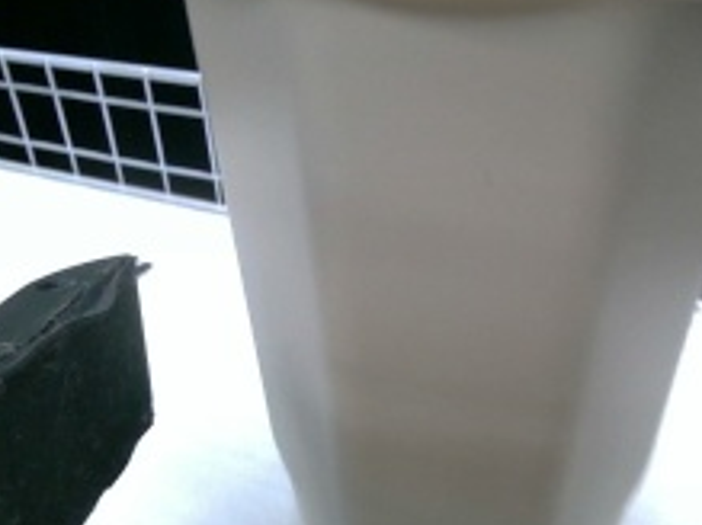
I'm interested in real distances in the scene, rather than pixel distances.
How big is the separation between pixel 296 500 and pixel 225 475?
1.8 centimetres

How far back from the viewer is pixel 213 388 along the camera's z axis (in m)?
0.185

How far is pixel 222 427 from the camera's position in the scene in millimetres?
172

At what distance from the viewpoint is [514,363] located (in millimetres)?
90

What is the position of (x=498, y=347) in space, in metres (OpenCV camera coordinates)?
(0.019, 0.011, 0.089)

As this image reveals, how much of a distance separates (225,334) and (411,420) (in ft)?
0.380

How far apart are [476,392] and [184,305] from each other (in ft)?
0.473

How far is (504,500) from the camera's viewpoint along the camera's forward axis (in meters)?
0.107

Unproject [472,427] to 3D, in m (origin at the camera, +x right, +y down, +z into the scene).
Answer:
(0.017, 0.023, 0.098)

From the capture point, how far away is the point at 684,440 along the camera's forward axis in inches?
6.26

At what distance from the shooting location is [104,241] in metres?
0.261

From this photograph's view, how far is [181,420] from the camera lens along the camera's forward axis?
17.6 cm

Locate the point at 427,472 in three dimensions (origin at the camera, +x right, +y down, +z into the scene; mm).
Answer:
(12, 31, 105)

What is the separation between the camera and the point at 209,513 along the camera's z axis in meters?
0.151

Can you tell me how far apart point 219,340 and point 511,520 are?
0.114 meters

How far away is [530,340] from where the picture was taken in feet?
0.288
